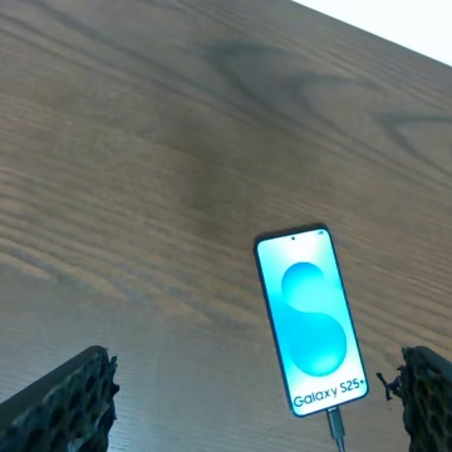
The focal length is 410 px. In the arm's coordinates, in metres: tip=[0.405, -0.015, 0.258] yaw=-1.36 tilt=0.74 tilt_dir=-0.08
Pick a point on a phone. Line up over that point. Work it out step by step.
Phone: at (322, 365)
Where the gripper would land: (173, 339)
Gap right in the image ≈ 0.129 m
Gap up in the image ≈ -0.022 m
Image right, in the arm's axes = (cos(yaw), sin(yaw)) = (cos(-1.36), sin(-1.36)) = (0.209, -0.978)
Image up, in the arm's axes = (-sin(yaw), cos(yaw)) = (0.978, 0.209)
Move = gap right · image right + gap up · image up = 0.129 · (0.209, -0.978) + (-0.022) · (0.978, 0.209) = (0.005, -0.131) m
Goal = tip + move = (0.405, -0.015) + (0.005, -0.131) = (0.410, -0.146) m
Distance to move = √(0.005² + (-0.131)²) = 0.131 m
Lined up to begin with (within 0.02 m)? 0.131 ≥ 0.02, so no
